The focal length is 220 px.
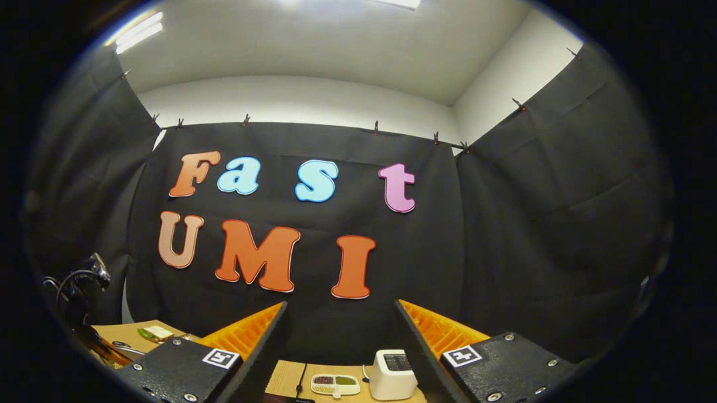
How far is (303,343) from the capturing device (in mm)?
608

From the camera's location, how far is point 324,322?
642 millimetres

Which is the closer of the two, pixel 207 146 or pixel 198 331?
pixel 198 331

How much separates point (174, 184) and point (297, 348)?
980 millimetres

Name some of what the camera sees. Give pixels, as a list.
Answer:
- toaster (394,373)
- small compartment dish (335,384)

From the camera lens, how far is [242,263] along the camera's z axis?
2.147ft

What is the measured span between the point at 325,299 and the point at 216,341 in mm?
674

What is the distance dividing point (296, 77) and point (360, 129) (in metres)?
1.399

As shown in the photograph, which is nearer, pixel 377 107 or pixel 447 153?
pixel 447 153

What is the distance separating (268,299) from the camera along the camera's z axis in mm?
636

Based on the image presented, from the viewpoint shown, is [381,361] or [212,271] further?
[212,271]

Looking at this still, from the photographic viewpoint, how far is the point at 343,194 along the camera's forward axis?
0.801m

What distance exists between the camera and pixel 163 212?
0.664 metres

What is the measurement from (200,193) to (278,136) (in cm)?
46.1

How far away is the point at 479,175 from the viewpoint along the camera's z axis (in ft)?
2.830

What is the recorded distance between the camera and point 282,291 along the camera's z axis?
64.6cm

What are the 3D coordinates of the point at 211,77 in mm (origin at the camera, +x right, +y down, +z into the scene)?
(-1600, -1636, 1569)

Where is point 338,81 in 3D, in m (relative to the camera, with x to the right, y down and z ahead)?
(-0.168, -1.340, 1.788)
